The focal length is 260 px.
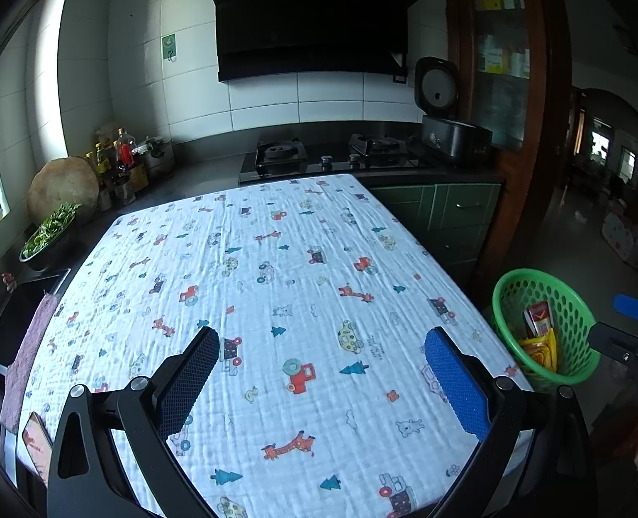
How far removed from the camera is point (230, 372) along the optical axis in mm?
264

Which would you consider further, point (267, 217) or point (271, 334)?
point (267, 217)

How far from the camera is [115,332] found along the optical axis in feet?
0.979

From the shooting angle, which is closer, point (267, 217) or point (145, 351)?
point (145, 351)

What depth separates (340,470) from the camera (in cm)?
17.6

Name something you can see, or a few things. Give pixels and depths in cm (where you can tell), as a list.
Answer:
- rice cooker (453, 134): 83.1 cm
- basket (569, 317)
- phone (36, 441)
- gas hob (337, 153)

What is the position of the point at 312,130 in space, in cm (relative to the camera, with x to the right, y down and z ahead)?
(-3.3, -63.5, 115.0)

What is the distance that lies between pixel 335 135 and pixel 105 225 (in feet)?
3.613

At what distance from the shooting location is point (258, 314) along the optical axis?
13.22 inches

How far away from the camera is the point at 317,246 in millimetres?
459

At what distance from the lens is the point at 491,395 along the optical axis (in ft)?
0.195

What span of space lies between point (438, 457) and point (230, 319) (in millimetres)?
304

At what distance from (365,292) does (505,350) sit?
221 millimetres

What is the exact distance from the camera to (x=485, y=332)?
0.932ft

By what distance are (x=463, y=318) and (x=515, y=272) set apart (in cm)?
21.2

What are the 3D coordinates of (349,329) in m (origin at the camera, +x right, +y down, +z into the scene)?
(0.038, 0.088, 0.312)

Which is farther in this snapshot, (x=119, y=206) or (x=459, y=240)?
(x=459, y=240)

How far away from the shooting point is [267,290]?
373 millimetres
